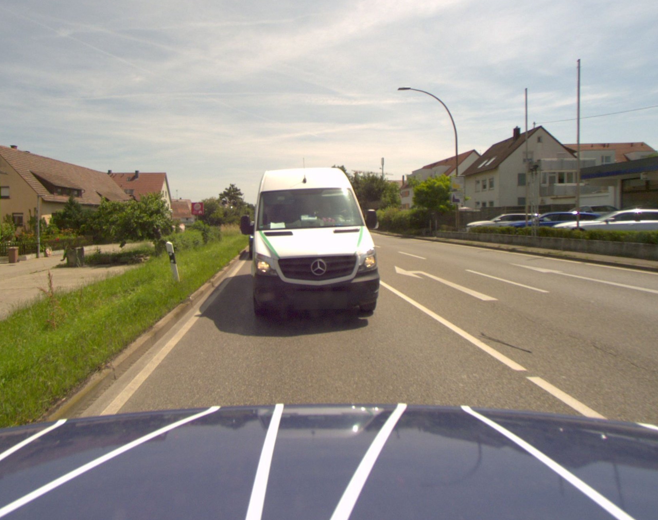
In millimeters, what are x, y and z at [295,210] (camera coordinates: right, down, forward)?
(-705, -967, 6952)

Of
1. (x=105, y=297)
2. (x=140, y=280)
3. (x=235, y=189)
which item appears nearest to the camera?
(x=105, y=297)

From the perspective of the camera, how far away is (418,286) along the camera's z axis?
9.15m

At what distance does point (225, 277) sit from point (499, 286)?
692cm

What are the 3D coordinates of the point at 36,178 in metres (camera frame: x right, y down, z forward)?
(-31.49, -8.57, 34.26)

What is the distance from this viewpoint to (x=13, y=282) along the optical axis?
41.8 feet

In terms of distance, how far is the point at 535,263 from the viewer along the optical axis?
1310 centimetres

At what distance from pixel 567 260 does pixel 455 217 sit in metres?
16.4

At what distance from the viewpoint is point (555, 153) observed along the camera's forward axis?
45.1 m

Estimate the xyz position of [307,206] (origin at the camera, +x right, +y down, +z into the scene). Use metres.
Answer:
(-0.49, -1.09, 7.21)

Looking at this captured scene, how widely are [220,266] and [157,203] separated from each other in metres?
10.7

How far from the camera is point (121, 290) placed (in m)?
9.17

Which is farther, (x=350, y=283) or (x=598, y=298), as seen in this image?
(x=598, y=298)

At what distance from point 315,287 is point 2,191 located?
43531 mm

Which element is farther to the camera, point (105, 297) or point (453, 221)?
point (453, 221)

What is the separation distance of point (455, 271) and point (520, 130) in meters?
44.3

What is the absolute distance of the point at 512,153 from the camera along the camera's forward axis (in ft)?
147

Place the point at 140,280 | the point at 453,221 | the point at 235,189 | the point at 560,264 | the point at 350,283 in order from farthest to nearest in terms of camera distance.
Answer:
the point at 235,189 → the point at 453,221 → the point at 560,264 → the point at 140,280 → the point at 350,283

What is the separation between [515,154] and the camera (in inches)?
1764

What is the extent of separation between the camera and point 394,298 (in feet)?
25.6

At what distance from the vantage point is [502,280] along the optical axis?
9843 mm

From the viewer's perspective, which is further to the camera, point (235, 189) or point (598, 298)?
point (235, 189)

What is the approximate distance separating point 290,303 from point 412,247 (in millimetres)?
15565
